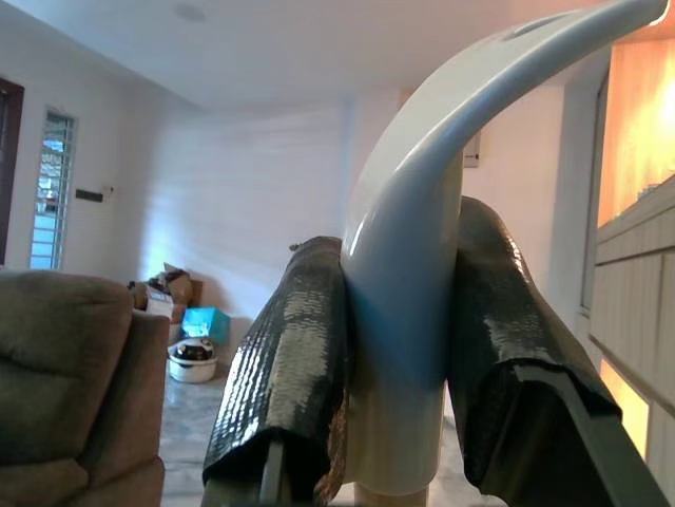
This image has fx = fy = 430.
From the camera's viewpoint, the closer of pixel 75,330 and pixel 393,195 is pixel 393,195.
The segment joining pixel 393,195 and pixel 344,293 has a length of 0.8 inches.
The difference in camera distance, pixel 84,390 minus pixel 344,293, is 33.3 inches.
